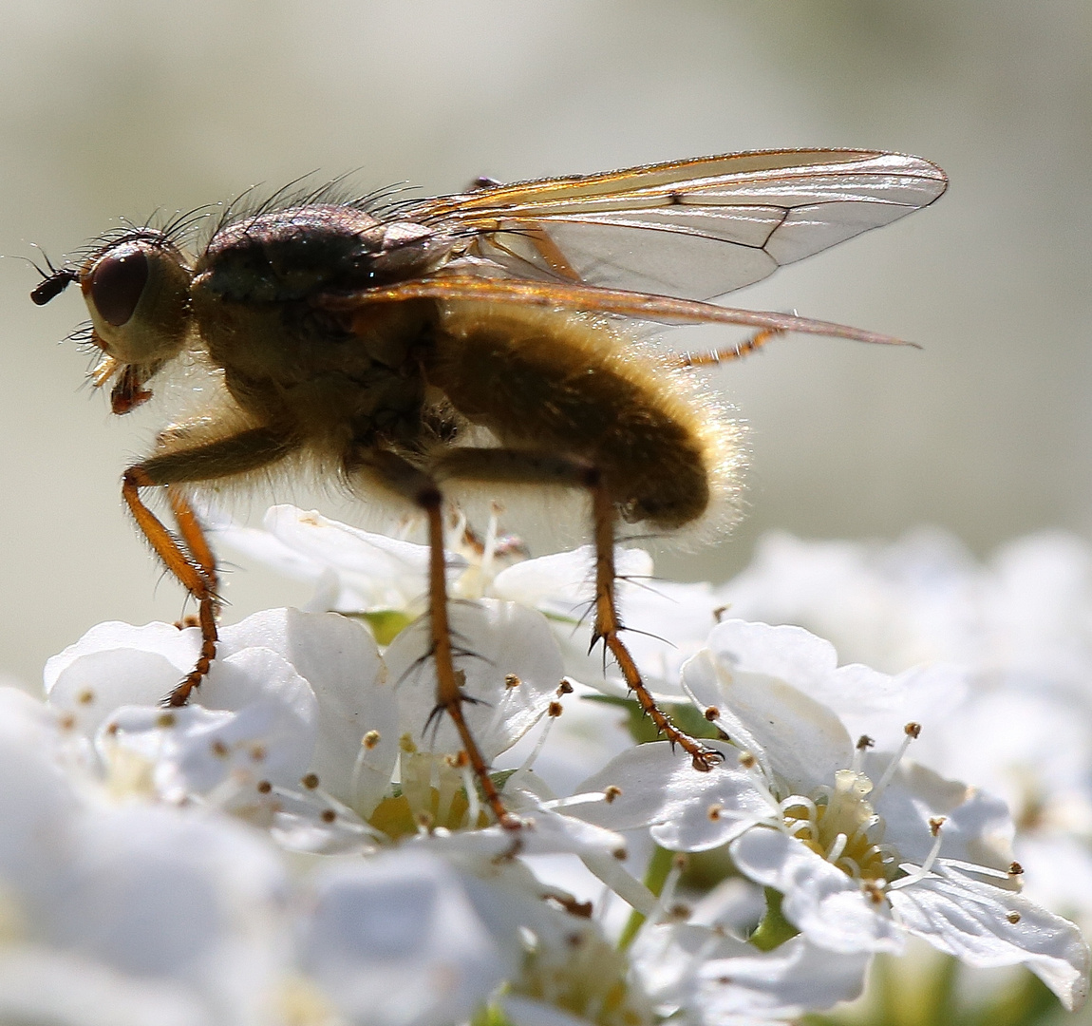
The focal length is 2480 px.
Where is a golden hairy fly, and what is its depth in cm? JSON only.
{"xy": [471, 353], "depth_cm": 3.0}
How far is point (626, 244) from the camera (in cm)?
3.2
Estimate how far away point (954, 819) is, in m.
0.03
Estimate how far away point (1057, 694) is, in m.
0.04
